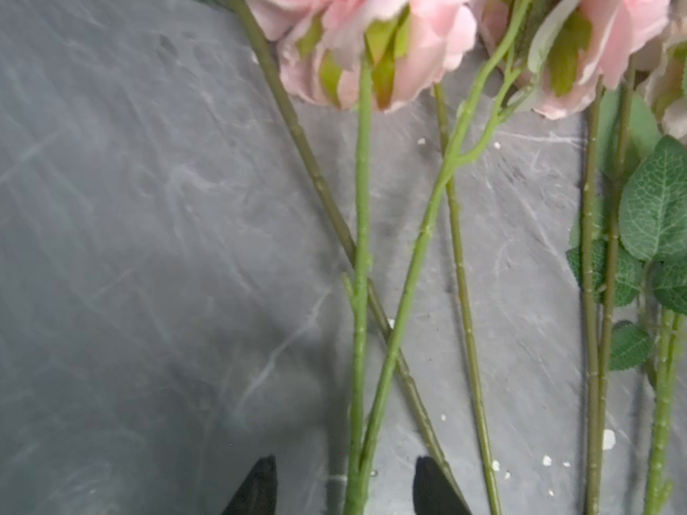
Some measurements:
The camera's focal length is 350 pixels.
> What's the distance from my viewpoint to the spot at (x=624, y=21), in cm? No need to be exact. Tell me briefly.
The depth of the spot at (x=624, y=21) is 12 cm.
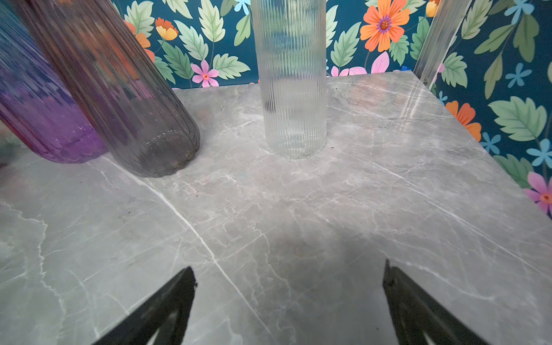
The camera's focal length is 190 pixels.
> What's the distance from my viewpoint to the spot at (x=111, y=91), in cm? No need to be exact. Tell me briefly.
The depth of the spot at (x=111, y=91) is 21 cm.
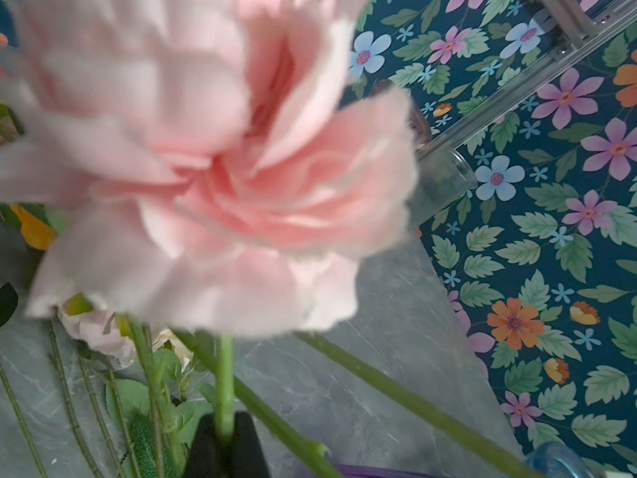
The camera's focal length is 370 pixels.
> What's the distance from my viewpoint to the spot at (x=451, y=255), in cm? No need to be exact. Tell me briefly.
The depth of the spot at (x=451, y=255) is 91 cm.
